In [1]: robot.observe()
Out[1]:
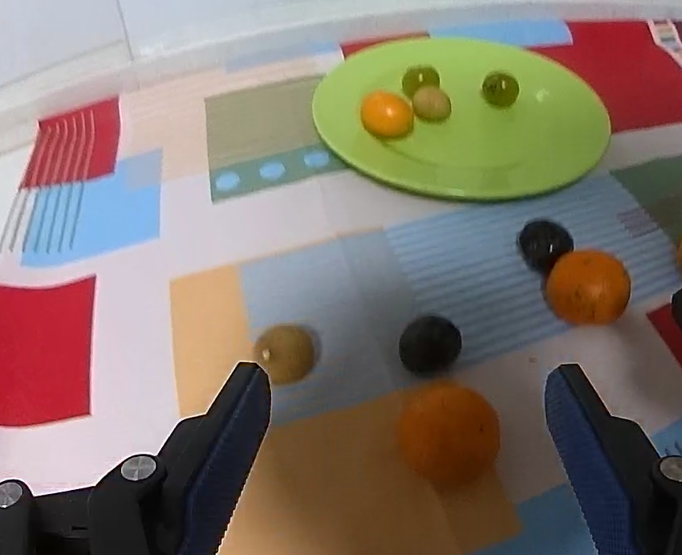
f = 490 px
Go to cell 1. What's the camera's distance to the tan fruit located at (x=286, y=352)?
Depth: 0.207 meters.
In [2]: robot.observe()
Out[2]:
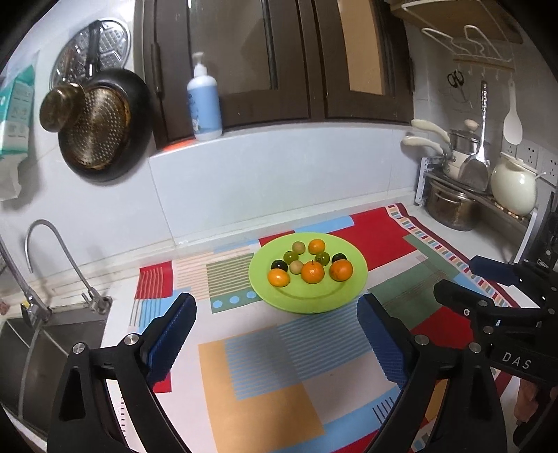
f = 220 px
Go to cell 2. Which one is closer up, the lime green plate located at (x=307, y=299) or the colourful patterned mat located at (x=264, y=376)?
The colourful patterned mat is in front.
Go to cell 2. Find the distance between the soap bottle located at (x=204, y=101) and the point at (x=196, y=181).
I get 0.158 meters.
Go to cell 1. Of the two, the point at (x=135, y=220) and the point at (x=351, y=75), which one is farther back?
The point at (x=351, y=75) lies farther out.
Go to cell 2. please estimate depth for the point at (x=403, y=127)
That's 0.490 meters.
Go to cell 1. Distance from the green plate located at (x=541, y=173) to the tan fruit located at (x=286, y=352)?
Estimated: 0.186 meters.
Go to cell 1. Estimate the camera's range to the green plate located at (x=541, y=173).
0.277 meters from the camera.
